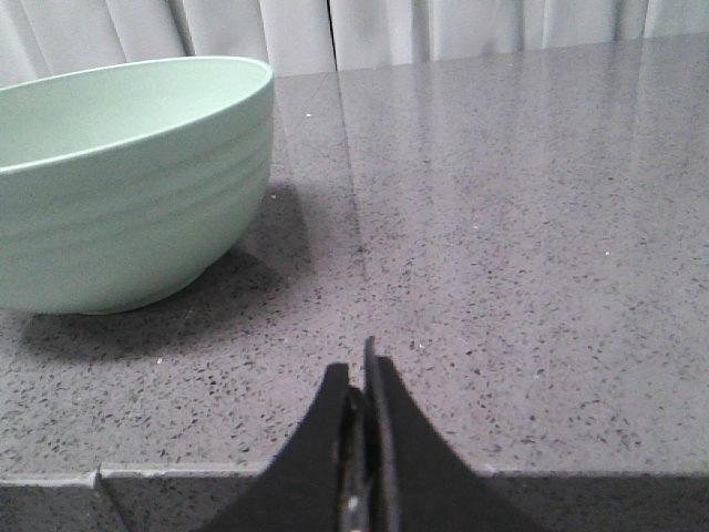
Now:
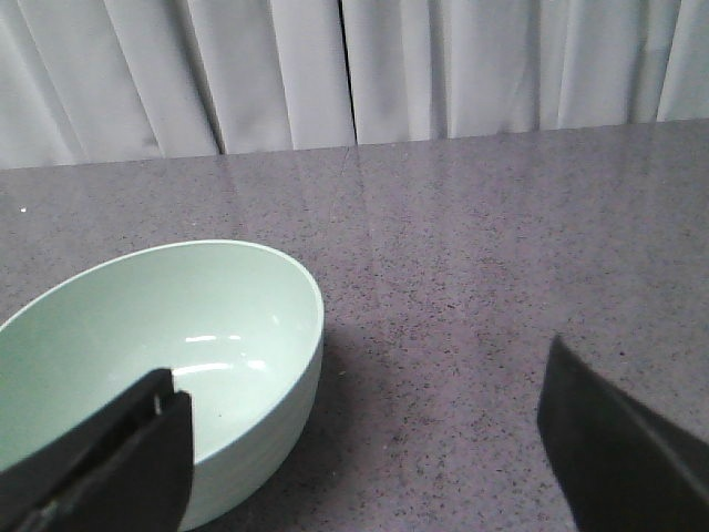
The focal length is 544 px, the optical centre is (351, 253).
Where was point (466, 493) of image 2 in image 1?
[436, 282]
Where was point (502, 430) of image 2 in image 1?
[477, 237]
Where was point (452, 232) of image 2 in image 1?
[431, 115]
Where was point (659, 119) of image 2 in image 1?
[646, 35]
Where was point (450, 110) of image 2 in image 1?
[432, 29]
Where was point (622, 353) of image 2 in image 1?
[610, 178]
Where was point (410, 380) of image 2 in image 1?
[379, 211]
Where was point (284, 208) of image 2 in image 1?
hidden
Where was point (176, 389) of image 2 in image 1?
on the gripper
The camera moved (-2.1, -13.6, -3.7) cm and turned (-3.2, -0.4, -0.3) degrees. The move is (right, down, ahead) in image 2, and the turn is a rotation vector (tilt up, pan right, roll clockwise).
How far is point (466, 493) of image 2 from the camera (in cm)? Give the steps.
In image 1: (436, 282)
Lens distortion: small
With the camera's turn undone = (436, 282) rotated by (3.2, 0.4, 0.3) degrees = (440, 252)
Parallax in y = 252 - 493 = -241 px
Pixels from centre = 252 - 253 = -1 px
Depth = (focal length * move down - pixels from centre * move ahead) / parallax = (544 * (-13.6) - (-1) * (-3.7)) / (-241) = (-7398.4 - 3.7) / (-241) = -7402.1 / (-241) = 30.7 cm
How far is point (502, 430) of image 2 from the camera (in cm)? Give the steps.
In image 1: (477, 237)
Lens distortion: small
With the camera's turn undone = (477, 237) rotated by (3.2, 0.4, 0.3) degrees = (482, 207)
Parallax in y = 207 - 430 = -223 px
Pixels from centre = 207 - 253 = -46 px
Depth = (focal length * move down - pixels from centre * move ahead) / parallax = (544 * (-13.6) - (-46) * (-3.7)) / (-223) = (-7398.4 - 170.2) / (-223) = -7568.6 / (-223) = 33.9 cm
